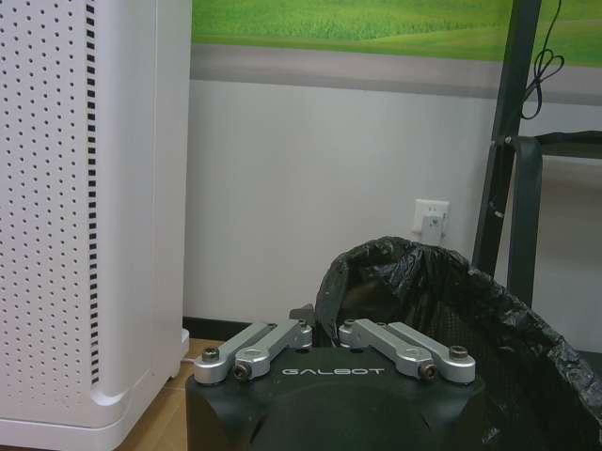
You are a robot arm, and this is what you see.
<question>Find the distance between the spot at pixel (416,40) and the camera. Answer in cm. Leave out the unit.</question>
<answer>87.3</answer>
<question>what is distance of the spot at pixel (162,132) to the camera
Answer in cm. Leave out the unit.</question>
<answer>60.6</answer>
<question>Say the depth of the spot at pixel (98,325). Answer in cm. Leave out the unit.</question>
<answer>51.2</answer>
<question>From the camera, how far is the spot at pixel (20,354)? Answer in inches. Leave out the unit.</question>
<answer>20.1</answer>
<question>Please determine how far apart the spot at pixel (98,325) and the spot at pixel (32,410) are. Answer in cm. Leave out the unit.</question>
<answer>15.8</answer>
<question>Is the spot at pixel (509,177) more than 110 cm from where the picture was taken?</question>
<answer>nope</answer>
